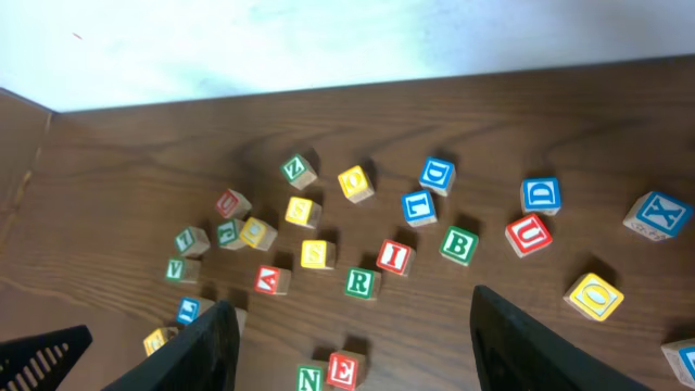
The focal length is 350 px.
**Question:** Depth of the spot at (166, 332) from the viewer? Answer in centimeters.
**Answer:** That's 45.8 centimeters.

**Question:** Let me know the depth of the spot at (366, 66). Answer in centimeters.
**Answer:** Looks like 44.2 centimeters.

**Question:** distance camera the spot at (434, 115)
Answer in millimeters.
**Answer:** It's 428 millimeters away.

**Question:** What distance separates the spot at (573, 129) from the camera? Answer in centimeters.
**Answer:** Around 36.8 centimeters.

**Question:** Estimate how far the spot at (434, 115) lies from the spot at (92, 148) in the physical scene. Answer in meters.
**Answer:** ~0.629 meters

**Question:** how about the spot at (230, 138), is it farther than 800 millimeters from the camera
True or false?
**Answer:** False.

